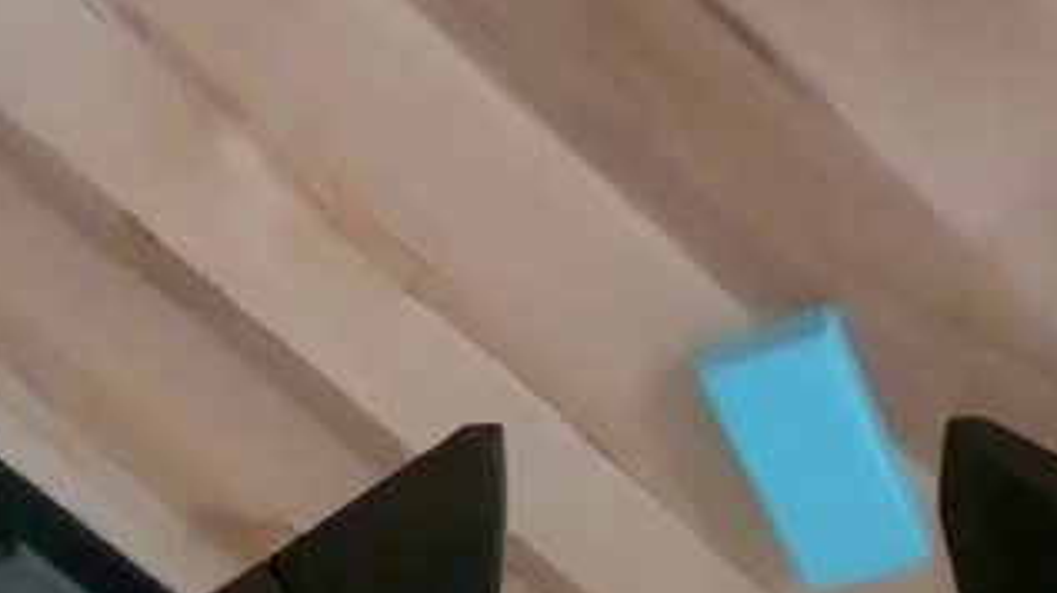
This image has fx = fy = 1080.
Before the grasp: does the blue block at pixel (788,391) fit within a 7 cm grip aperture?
Yes
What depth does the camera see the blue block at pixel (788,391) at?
The depth is 228 mm.
